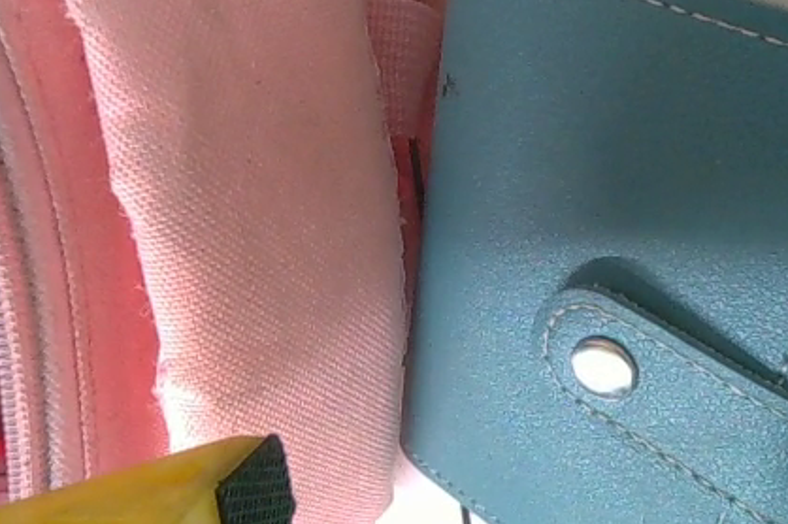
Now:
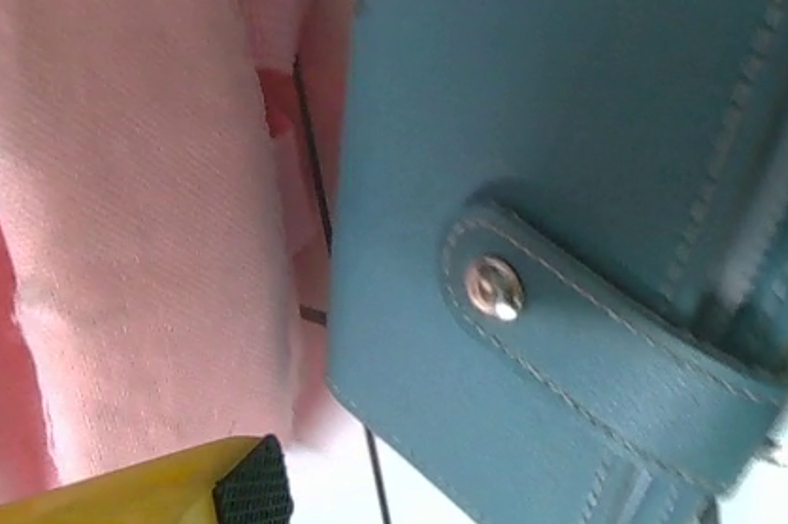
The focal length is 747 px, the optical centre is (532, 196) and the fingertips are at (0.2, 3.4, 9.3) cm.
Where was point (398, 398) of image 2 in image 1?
[489, 469]
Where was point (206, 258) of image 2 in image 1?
[338, 336]
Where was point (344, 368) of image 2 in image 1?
[426, 436]
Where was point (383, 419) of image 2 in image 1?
[471, 489]
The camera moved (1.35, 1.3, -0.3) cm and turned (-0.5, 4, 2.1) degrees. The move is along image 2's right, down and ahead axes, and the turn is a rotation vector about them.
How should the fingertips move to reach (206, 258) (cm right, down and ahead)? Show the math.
In image 1: (338, 336)
Lens distortion: small
Corrected for the turn = (338, 336) rotated by (0.5, -4, -2.1) degrees = (287, 340)
Parallax in y = 340 - 258 = 82 px
Pixels from centre = 340 - 196 = 144 px
Depth = (focal length × move down - pixels from centre × move ahead) / parallax = (747 × 1.3 - 144 × (-0.3)) / 82 = (971.1 - (-43.2)) / 82 = 1014.3 / 82 = 12.4 cm
Right of the camera = (x - centre x) × depth / focal length = (206 - 532) × 12.4 / 747 = -5.4 cm
Down from the camera = (y - centre y) × depth / focal length = (258 - 196) × 12.4 / 747 = 1.0 cm
From the fingertips = (right, down, depth) - fingertips = (-5.4, 1.0, 12.4) - (0.2, 3.4, 9.3) = (-5.6, -2.4, 3.1) cm
Between the fingers? no
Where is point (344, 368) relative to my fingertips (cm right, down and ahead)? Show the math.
In image 1: (426, 436)
Lens distortion: small
Corrected for the turn = (426, 436) rotated by (0.5, -4, -2.1) degrees = (381, 436)
Parallax in y = 436 - 368 = 68 px
Pixels from centre = 436 - 196 = 240 px
Depth = (focal length × move down - pixels from centre × move ahead) / parallax = (747 × 1.3 - 240 × (-0.3)) / 68 = (971.1 - (-72)) / 68 = 1043.1 / 68 = 15.3 cm
Right of the camera = (x - centre x) × depth / focal length = (344 - 532) × 15.3 / 747 = -3.9 cm
Down from the camera = (y - centre y) × depth / focal length = (368 - 196) × 15.3 / 747 = 3.5 cm
From the fingertips = (right, down, depth) - fingertips = (-3.9, 3.5, 15.3) - (0.2, 3.4, 9.3) = (-4.1, 0.1, 6.0) cm
Between the fingers? no
